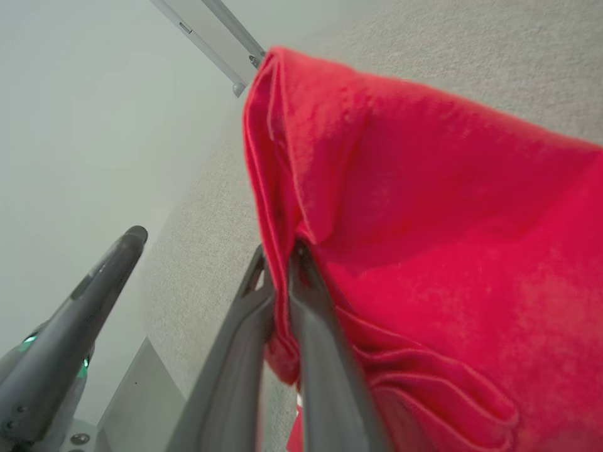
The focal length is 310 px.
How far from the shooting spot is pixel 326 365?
0.06 meters

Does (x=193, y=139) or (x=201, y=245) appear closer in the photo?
(x=201, y=245)

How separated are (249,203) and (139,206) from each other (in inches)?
23.58

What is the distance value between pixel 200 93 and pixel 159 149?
0.21m

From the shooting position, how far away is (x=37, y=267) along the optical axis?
22.15 inches

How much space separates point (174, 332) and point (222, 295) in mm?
80

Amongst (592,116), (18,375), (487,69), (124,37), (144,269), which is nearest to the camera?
(18,375)

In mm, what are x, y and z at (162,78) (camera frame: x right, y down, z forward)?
(-376, -401, 801)

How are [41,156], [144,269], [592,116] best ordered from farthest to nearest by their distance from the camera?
[41,156]
[144,269]
[592,116]

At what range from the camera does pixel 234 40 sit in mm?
974

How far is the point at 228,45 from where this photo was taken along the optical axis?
962mm

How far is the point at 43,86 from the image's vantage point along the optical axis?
61.2 cm

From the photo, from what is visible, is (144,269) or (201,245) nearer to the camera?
(201,245)

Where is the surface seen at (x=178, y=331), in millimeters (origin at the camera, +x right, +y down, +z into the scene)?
(-126, 108, 306)

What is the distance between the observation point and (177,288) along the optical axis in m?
0.34

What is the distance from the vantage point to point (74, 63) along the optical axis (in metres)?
0.66

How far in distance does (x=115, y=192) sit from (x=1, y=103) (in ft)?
0.96

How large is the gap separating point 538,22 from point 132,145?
81.6cm

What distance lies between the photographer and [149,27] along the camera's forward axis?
2.519 ft

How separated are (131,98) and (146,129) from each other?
0.08 metres

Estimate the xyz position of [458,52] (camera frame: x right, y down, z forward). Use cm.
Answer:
(11.7, -12.9, 23.9)

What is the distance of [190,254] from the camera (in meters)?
0.35
